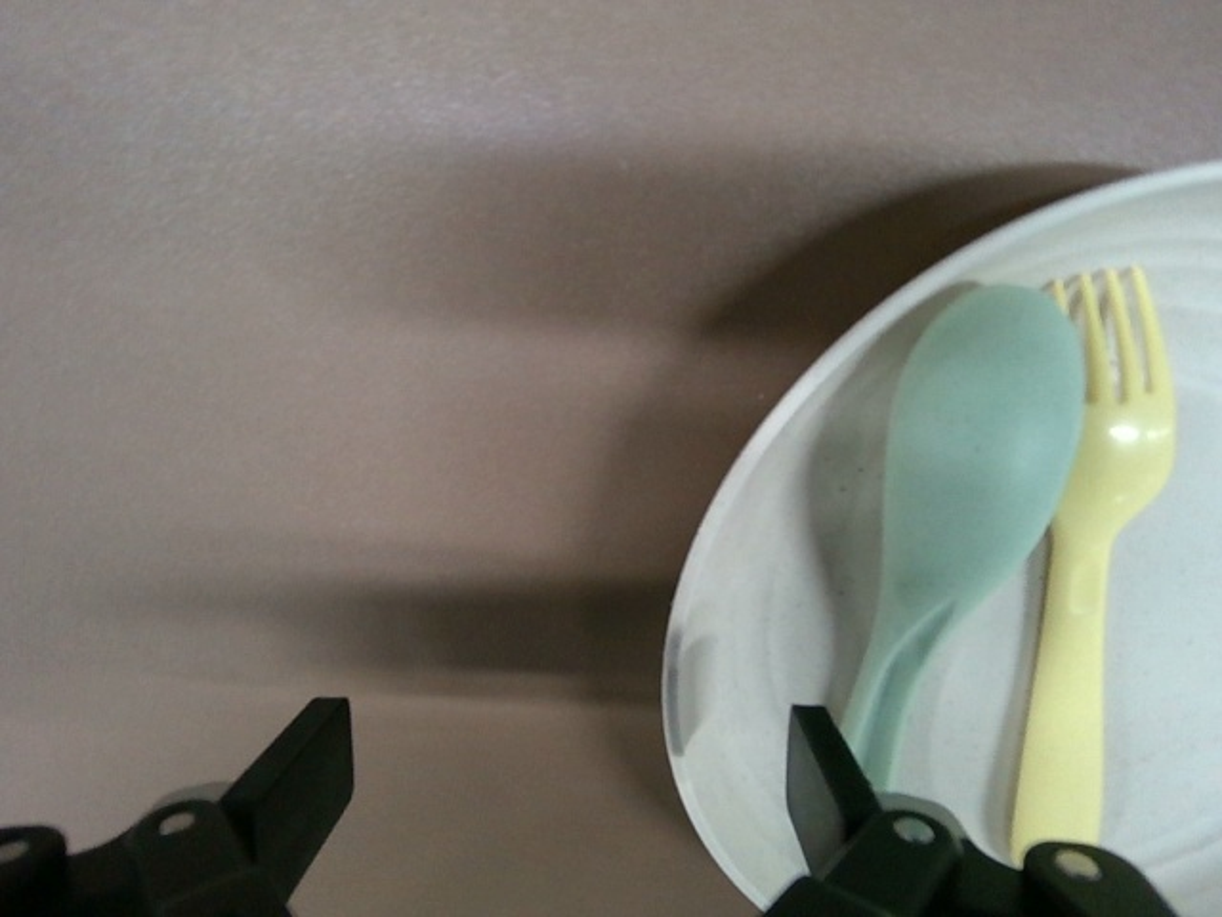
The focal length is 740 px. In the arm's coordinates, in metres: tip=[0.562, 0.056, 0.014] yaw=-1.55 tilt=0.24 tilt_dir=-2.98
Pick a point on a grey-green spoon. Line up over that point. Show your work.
Grey-green spoon: pixel (986, 411)
Where the gripper would land: (572, 693)
Error right in the picture ≈ 0.081 m
Error up in the picture ≈ 0.076 m
Picture right, in the arm's axes = (cos(yaw), sin(yaw)) = (cos(-1.55), sin(-1.55)) = (0.021, -1.000)
Picture up, in the arm's axes = (-sin(yaw), cos(yaw)) = (1.000, 0.021)
Move = error right × picture right + error up × picture up = 0.081 × (0.021, -1.000) + 0.076 × (1.000, 0.021) = (0.078, -0.079) m
Target = tip + move = (0.562, 0.056) + (0.078, -0.079) = (0.640, -0.023) m
Distance to move = √(0.078² + (-0.079)²) = 0.111 m
Lined up before moving (within 0.02 m)? 0.111 ≥ 0.02, so no
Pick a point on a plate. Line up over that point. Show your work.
Plate: pixel (774, 600)
Where the gripper would land: (572, 693)
Error right in the picture ≈ 0.049 m
Error up in the picture ≈ 0.026 m
Picture right, in the arm's axes = (cos(yaw), sin(yaw)) = (cos(-1.55), sin(-1.55)) = (0.021, -1.000)
Picture up, in the arm's axes = (-sin(yaw), cos(yaw)) = (1.000, 0.021)
Move = error right × picture right + error up × picture up = 0.049 × (0.021, -1.000) + 0.026 × (1.000, 0.021) = (0.027, -0.048) m
Target = tip + move = (0.562, 0.056) + (0.027, -0.048) = (0.589, 0.008) m
Distance to move = √(0.027² + (-0.048)²) = 0.055 m
Lined up before moving (within 0.02 m)? 0.055 ≥ 0.02, so no
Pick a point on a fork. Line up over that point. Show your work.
Fork: pixel (1127, 449)
Where the gripper would land: (572, 693)
Error right in the picture ≈ 0.115 m
Error up in the picture ≈ 0.065 m
Picture right, in the arm's axes = (cos(yaw), sin(yaw)) = (cos(-1.55), sin(-1.55)) = (0.021, -1.000)
Picture up, in the arm's axes = (-sin(yaw), cos(yaw)) = (1.000, 0.021)
Move = error right × picture right + error up × picture up = 0.115 × (0.021, -1.000) + 0.065 × (1.000, 0.021) = (0.067, -0.114) m
Target = tip + move = (0.562, 0.056) + (0.067, -0.114) = (0.629, -0.058) m
Distance to move = √(0.067² + (-0.114)²) = 0.132 m
Lined up before moving (within 0.02 m)? 0.132 ≥ 0.02, so no
